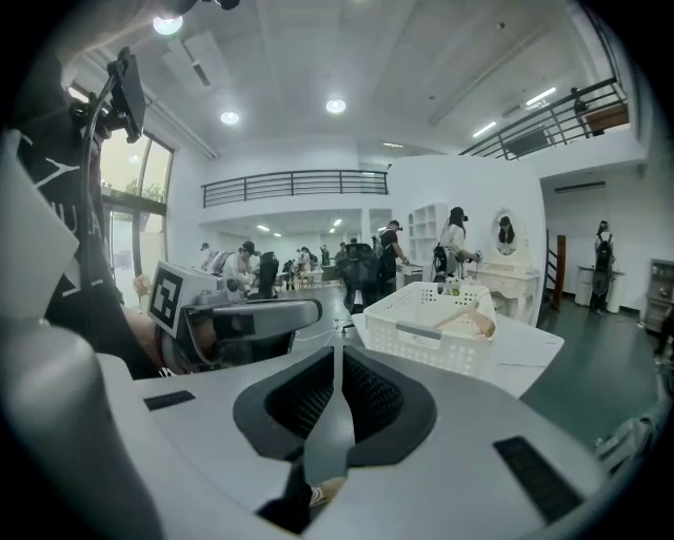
### What is the depth value of the spot at (332, 127)? Roughly is fine.
13 ft

### What's the z-distance of the spot at (428, 243) from the camera? Roughly is fine.
10 ft

### What is the true 3D distance from the spot at (332, 127) to the spot at (361, 275)? Roughly is fine.
17 ft

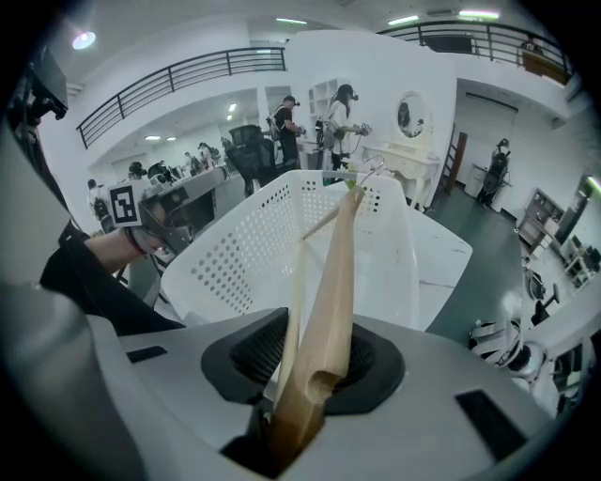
### What is the depth value of the spot at (307, 153)? Roughly is fine.
8 ft

### What's the z-distance of the spot at (192, 127) from the camera? Roughly is fine.
11 ft

### What is the true 3D distance from the spot at (307, 153) to the spot at (289, 201)? Roughly is fine.
8 ft

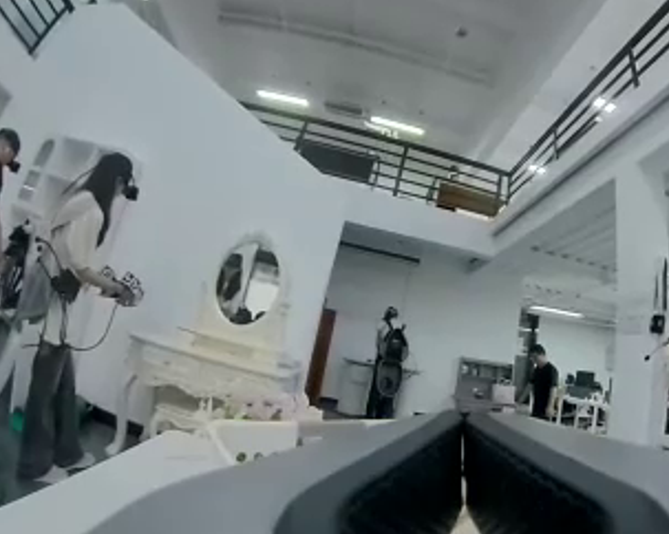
### What is the depth value of the spot at (528, 133)? Roughly is fine.
16 ft

### What's the z-distance of the spot at (215, 323) from the camera? Roughly is fine.
8 ft

### What is the true 3D distance from the spot at (528, 133) to the spot at (601, 310)? Roughly is fine.
12 ft

